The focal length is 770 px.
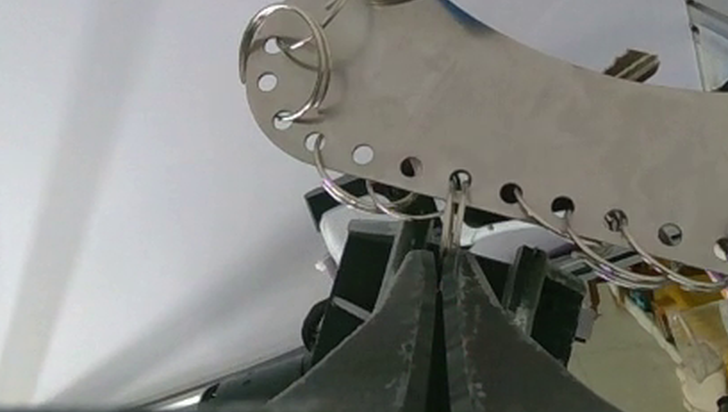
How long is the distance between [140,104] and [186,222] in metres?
0.13

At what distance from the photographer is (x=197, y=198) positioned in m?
0.80

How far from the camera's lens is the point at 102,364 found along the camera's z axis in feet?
2.91

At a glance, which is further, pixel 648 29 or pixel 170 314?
pixel 170 314

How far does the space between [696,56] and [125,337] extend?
0.68 metres

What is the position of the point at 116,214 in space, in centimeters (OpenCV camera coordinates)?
(-24.5, 0.7, 80.8)

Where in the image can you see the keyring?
(694, 150)

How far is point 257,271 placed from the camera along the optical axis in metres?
0.84

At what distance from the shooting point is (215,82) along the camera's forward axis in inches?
29.52

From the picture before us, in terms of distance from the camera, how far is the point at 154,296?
2.797 ft

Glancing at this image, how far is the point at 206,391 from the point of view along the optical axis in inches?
35.68

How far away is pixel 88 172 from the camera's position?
0.79m

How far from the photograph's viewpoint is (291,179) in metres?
0.80

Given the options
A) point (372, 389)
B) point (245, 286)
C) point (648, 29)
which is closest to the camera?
point (372, 389)

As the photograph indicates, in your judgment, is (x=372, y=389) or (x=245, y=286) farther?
(x=245, y=286)

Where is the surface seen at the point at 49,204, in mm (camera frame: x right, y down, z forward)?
(-307, -4, 799)

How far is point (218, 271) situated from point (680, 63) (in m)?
0.54

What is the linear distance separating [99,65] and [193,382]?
373 millimetres
